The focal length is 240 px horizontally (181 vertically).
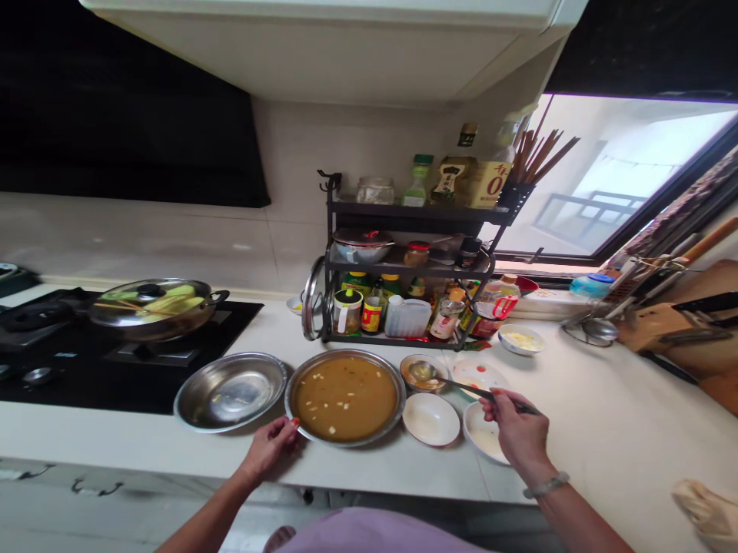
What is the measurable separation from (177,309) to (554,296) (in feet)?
4.194

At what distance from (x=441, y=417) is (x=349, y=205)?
2.207ft

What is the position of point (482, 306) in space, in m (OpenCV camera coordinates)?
(0.349, 0.121, 0.738)

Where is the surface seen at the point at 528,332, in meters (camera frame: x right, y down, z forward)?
(0.505, 0.235, 0.761)

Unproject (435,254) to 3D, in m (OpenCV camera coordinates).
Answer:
(0.192, -0.084, 0.689)

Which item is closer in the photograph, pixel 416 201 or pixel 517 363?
pixel 416 201

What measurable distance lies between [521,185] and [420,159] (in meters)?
0.235

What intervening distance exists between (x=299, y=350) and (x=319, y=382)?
162 millimetres

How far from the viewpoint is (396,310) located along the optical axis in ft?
2.172

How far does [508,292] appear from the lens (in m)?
0.747

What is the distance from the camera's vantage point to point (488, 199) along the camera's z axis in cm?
52.9

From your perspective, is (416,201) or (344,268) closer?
(416,201)

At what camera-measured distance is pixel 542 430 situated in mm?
331

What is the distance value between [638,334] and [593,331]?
16.5 cm

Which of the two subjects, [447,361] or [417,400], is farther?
[447,361]

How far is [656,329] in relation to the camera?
2.338 feet

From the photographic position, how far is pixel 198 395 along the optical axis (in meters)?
0.498

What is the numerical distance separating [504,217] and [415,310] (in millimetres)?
374

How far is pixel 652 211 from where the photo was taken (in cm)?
91.0

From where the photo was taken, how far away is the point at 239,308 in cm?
79.3

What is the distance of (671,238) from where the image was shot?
859 mm
